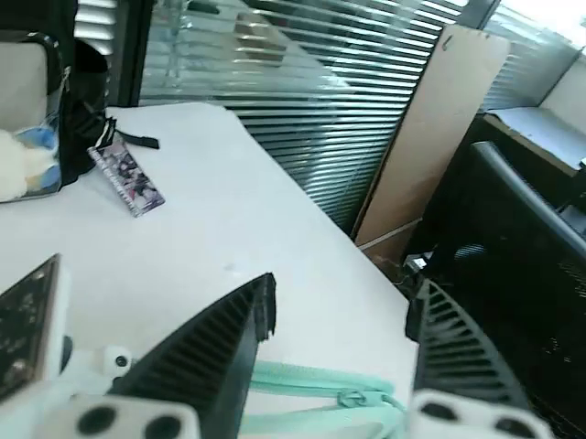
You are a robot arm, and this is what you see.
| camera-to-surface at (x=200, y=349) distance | 0.096 metres. |
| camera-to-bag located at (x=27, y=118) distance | 0.409 metres. |
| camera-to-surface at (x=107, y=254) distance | 0.448 metres. |
